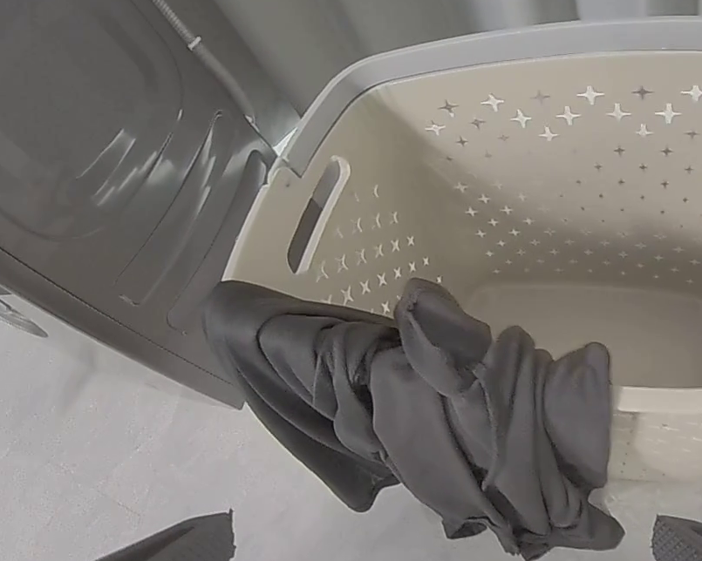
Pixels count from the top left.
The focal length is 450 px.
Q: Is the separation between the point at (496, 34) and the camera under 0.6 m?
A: Yes
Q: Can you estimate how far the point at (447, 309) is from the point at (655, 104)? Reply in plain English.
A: The point at (655, 104) and the point at (447, 309) are 0.235 m apart.
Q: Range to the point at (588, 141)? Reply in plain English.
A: From the look of it, the point at (588, 141) is 0.337 m from the camera.
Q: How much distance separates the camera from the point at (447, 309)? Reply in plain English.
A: The depth of the point at (447, 309) is 0.232 m.
